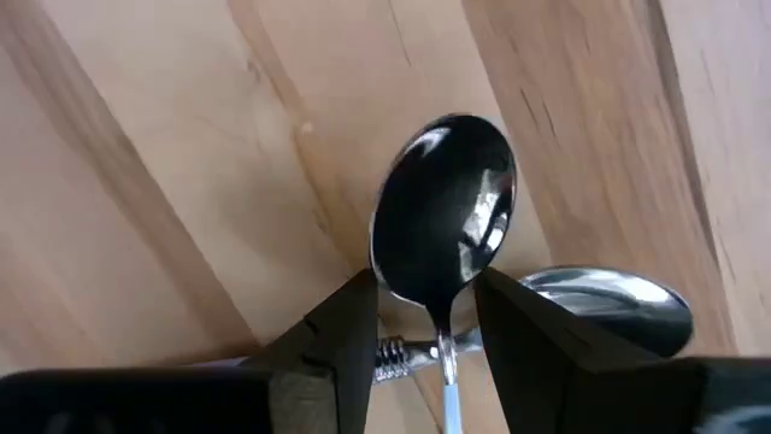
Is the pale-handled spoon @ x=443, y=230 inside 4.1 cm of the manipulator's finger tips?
yes

